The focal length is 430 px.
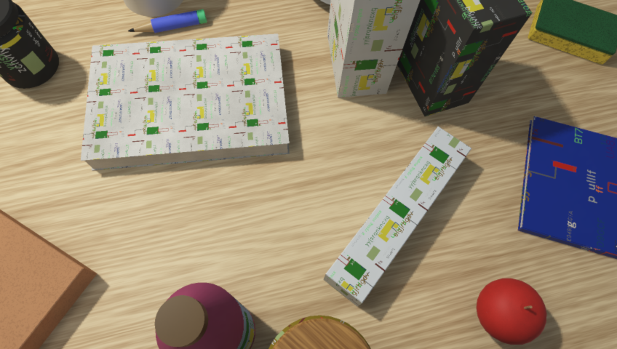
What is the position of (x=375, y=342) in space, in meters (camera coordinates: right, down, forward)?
(0.068, 0.170, 0.432)

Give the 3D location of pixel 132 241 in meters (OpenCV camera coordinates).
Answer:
(-0.191, 0.072, 0.463)

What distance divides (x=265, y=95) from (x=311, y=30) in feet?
0.45

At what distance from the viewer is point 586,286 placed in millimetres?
461

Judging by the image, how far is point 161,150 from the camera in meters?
0.47

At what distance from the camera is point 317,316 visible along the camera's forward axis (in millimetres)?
314

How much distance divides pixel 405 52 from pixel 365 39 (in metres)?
0.11

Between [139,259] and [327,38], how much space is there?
0.36 meters

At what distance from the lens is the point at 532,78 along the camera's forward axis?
1.846ft

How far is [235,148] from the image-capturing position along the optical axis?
48.4 cm

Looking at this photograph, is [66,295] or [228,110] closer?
[66,295]

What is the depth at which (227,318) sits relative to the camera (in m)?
0.30

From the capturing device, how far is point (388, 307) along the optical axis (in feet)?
1.46

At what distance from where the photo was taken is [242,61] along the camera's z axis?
1.717ft

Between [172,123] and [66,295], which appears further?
[172,123]

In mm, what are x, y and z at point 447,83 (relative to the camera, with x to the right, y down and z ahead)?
(153, -101, 470)

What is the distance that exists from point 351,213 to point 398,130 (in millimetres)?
124

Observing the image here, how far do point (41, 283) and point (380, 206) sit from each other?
34.4 cm

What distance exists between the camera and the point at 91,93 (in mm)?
499

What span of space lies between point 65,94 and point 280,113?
27.3 cm

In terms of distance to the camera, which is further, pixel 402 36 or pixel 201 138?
pixel 201 138
